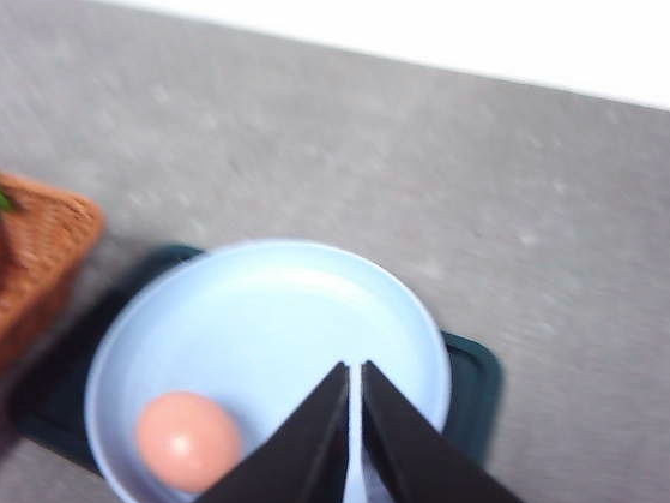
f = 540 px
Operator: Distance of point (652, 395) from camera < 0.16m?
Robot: nope
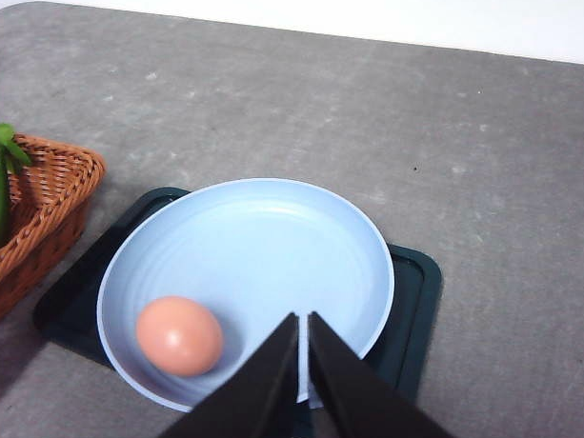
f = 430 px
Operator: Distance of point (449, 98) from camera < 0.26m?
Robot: nope
